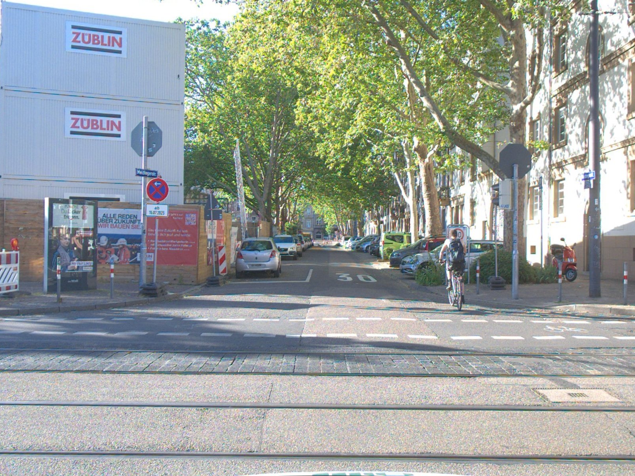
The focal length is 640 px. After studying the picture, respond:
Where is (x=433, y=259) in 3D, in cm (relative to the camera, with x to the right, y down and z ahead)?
(379, 68, 2077)

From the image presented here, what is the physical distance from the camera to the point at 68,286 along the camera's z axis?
1697cm

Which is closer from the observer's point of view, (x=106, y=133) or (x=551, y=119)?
(x=106, y=133)

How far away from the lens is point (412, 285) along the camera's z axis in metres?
21.9

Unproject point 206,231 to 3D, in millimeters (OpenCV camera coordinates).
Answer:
(-3912, -214, 22792)

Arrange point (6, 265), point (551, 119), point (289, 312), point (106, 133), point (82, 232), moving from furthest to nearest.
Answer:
1. point (551, 119)
2. point (106, 133)
3. point (82, 232)
4. point (6, 265)
5. point (289, 312)

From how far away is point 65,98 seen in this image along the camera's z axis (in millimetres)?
22097

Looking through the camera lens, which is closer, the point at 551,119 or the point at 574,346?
the point at 574,346

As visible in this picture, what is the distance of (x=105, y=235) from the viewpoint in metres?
21.0

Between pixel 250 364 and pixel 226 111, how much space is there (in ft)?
172

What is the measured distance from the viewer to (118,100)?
22680 mm

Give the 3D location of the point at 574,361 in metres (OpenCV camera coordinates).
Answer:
(3.45, 1.58, 8.55)

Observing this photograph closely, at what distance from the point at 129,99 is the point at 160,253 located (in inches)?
222

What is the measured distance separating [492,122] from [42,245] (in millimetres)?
30686

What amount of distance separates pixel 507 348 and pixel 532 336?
1.40 meters

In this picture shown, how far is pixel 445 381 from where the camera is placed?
7.35 metres

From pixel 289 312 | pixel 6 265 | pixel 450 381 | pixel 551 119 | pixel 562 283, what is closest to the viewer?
pixel 450 381

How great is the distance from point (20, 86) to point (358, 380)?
18830mm

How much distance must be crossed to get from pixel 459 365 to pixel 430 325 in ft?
11.8

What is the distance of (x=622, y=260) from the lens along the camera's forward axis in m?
22.3

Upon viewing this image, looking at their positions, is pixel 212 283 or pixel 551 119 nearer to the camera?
pixel 212 283

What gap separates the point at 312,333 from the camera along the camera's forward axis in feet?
35.8

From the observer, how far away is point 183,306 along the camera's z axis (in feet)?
49.2
